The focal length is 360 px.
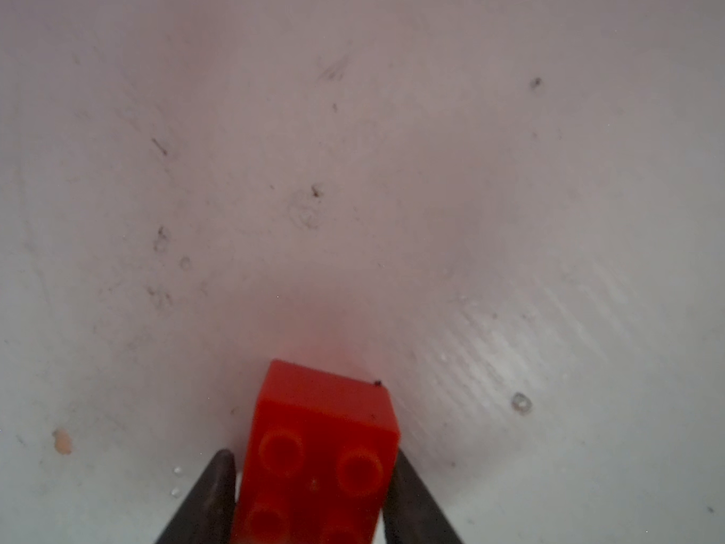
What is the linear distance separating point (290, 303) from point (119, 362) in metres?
0.051

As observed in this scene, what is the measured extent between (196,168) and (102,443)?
80 millimetres

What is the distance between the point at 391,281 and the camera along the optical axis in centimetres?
9.5

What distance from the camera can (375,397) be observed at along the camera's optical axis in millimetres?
92

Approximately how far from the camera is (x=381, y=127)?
88mm

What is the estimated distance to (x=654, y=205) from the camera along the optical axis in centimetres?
9.5

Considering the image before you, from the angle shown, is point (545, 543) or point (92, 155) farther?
point (545, 543)

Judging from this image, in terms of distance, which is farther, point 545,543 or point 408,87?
point 545,543

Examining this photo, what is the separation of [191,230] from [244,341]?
0.102 ft

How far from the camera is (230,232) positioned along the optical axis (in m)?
0.089

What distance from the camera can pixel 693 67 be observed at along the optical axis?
0.091 metres

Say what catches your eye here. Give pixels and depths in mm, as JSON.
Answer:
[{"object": "red brick", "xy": [315, 477], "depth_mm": 82}]

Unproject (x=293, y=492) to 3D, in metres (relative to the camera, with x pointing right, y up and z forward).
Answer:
(-0.016, -0.047, 0.082)

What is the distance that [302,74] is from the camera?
0.278ft

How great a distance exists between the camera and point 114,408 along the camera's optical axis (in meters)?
0.094

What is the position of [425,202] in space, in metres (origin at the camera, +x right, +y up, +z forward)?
(0.015, 0.016, 0.092)
